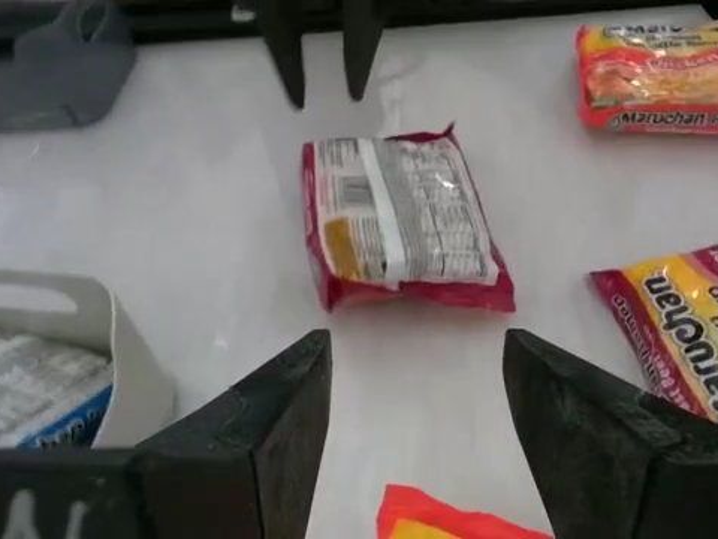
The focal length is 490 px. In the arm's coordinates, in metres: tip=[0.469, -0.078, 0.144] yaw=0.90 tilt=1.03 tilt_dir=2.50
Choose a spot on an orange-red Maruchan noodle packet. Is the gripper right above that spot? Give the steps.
Orange-red Maruchan noodle packet: pixel (456, 515)
Going straight down, the gripper lands at: (419, 495)
Gap right in the picture ≈ 0.015 m
Gap up in the picture ≈ -0.007 m
Picture right, in the arm's axes = (cos(yaw), sin(yaw)) = (cos(0.90), sin(0.90)) = (0.622, 0.783)
Picture up, in the arm's axes = (-sin(yaw), cos(yaw)) = (-0.783, 0.622)
Move = gap right × picture right + gap up × picture up = 0.015 × (0.622, 0.783) + (-0.007) × (-0.783, 0.622) = (0.015, 0.007) m
New position = tip + move = (0.469, -0.078) + (0.015, 0.007) = (0.484, -0.071) m
Length of the move = √(0.015² + 0.007²) = 0.017 m
Lined up (within 0.02 m)? 0.017 < 0.02, so yes
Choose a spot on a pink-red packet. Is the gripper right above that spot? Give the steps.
Pink-red packet: pixel (401, 217)
Going straight down, the gripper lands at: (419, 495)
Gap right in the picture ≈ -0.003 m
Gap up in the picture ≈ 0.138 m
Picture right, in the arm's axes = (cos(yaw), sin(yaw)) = (cos(0.90), sin(0.90)) = (0.622, 0.783)
Picture up, in the arm's axes = (-sin(yaw), cos(yaw)) = (-0.783, 0.622)
Move = gap right × picture right + gap up × picture up = -0.003 × (0.622, 0.783) + 0.138 × (-0.783, 0.622) = (-0.110, 0.083) m
New position = tip + move = (0.469, -0.078) + (-0.110, 0.083) = (0.359, 0.005) m
Length of the move = √((-0.110)² + 0.083²) = 0.138 m
Lined up (within 0.02 m)? 0.138 ≥ 0.02, so no
